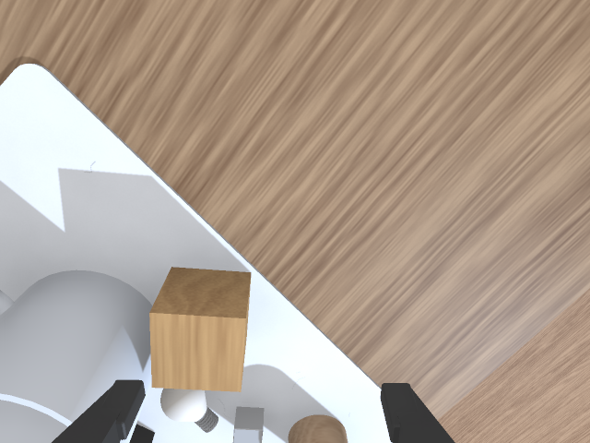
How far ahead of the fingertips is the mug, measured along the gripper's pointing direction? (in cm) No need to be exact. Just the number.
4
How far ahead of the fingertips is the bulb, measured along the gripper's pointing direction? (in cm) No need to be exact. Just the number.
9
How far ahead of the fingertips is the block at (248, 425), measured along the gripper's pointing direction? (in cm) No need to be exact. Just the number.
10
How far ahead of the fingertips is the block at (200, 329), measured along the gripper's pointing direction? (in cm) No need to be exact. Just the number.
6
